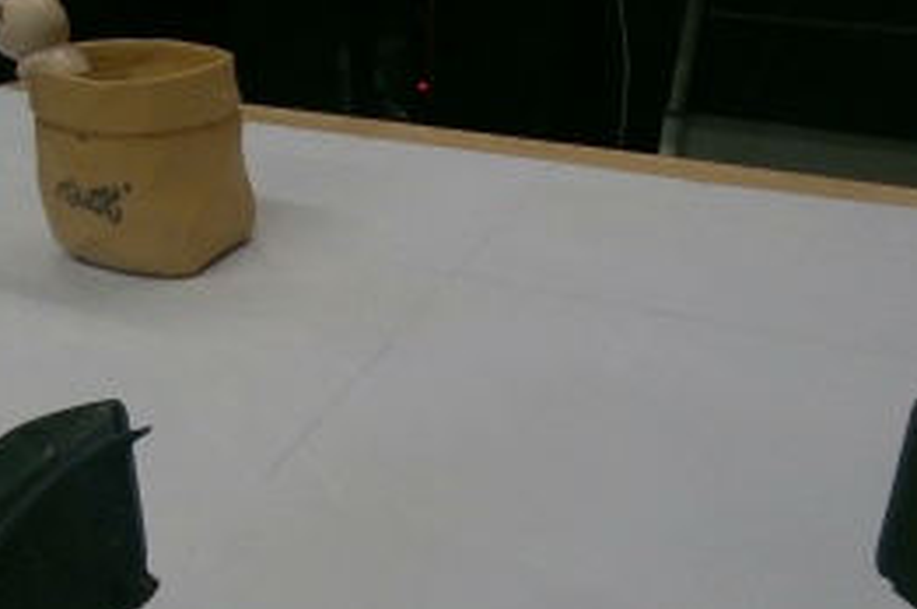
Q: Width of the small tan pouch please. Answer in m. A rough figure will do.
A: 0.08 m
